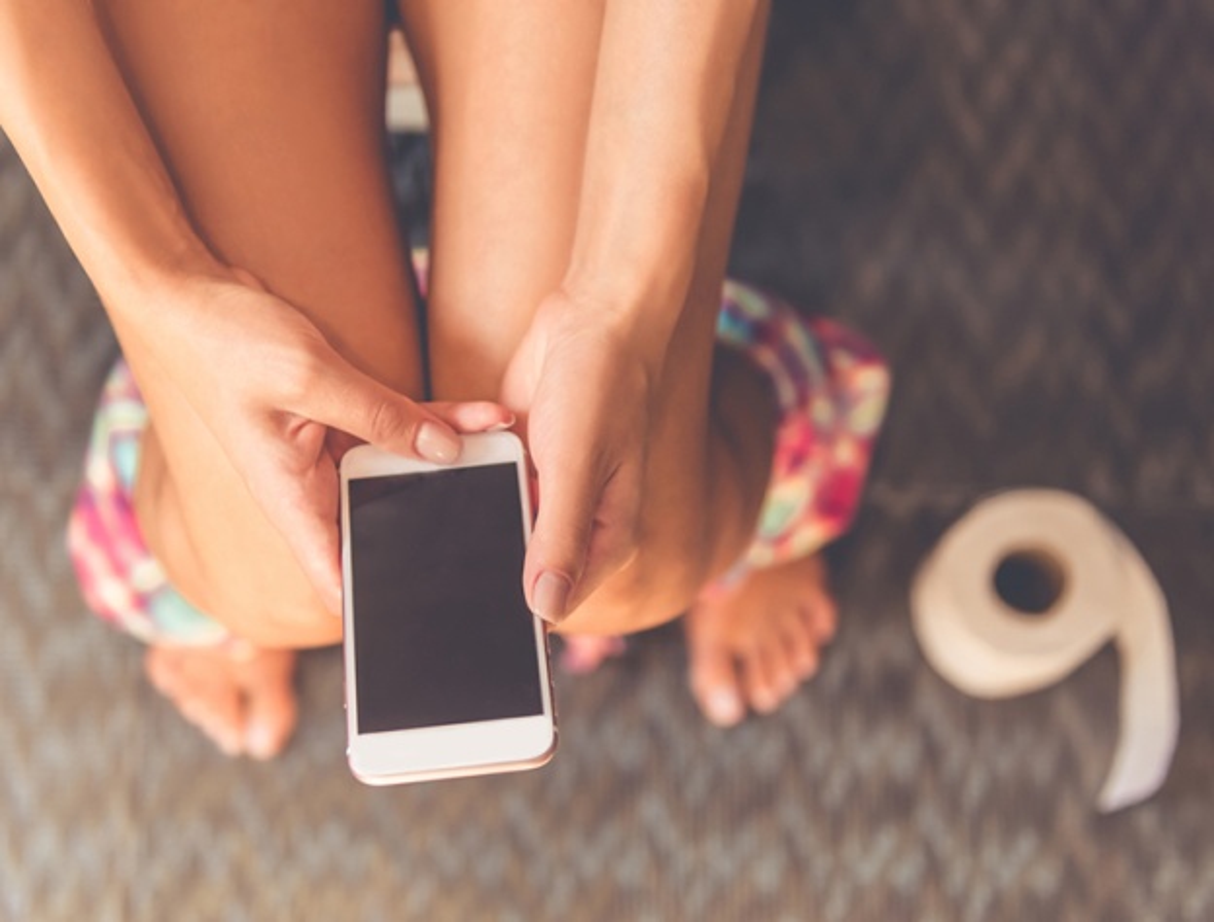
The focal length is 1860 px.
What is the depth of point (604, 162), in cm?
71.5
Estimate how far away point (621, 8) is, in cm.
71.2
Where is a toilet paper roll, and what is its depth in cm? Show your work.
Location: (1063, 627)
Endpoints: (958, 522), (1176, 740)
Apparent span = √((1176 − 958)² + (740 − 522)²) = 308 px
True span ≈ 15.0 cm
Distance from the camera = focal length × true span ÷ apparent span = 1860 × 15.0 ÷ 308 = 90.6 cm
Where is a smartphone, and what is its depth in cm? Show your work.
Location: (442, 615)
Endpoints: (430, 463), (450, 775)
Apparent span = √((450 − 430)² + (775 − 463)²) = 313 px
True span ≈ 11.5 cm
Distance from the camera = focal length × true span ÷ apparent span = 1860 × 11.5 ÷ 313 = 68.3 cm
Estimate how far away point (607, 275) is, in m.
0.711
